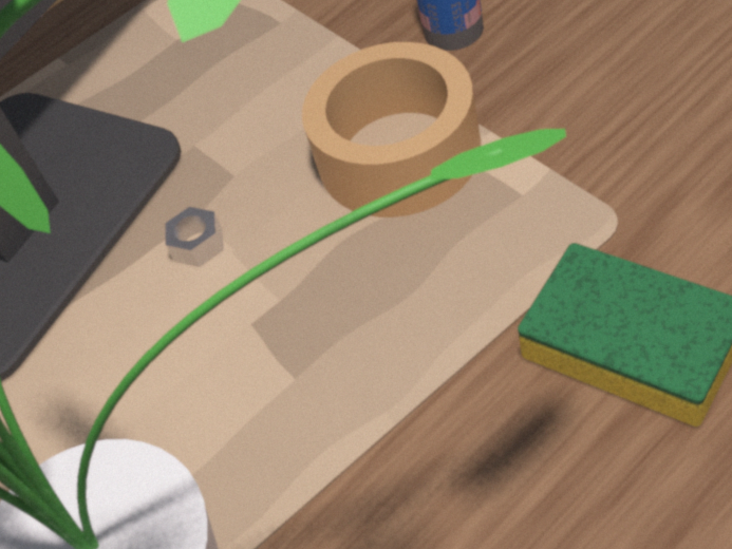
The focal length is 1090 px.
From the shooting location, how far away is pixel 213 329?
64.5 centimetres

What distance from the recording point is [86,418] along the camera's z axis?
624mm

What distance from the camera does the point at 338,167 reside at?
650 millimetres

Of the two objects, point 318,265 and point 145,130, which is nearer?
point 318,265

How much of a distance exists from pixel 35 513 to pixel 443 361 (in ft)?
0.810

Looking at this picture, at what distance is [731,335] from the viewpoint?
545 millimetres

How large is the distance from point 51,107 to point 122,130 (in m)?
0.069

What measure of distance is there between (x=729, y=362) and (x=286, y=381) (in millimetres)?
237

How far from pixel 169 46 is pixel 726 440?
49.8cm

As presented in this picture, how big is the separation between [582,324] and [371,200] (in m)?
0.162

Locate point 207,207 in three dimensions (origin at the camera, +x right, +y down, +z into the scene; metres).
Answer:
(-0.103, -0.044, 0.708)

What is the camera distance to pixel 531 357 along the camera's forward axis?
585mm

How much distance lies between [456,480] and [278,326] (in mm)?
147

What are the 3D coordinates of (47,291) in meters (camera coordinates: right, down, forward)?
(-0.198, 0.011, 0.677)

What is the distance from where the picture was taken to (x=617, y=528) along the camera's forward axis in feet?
1.720

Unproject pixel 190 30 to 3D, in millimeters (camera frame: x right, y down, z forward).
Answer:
(-34, -47, 211)

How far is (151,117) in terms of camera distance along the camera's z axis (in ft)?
2.539

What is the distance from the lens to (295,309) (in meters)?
0.642

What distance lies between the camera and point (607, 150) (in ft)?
2.209

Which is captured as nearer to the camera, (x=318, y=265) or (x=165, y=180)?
(x=318, y=265)
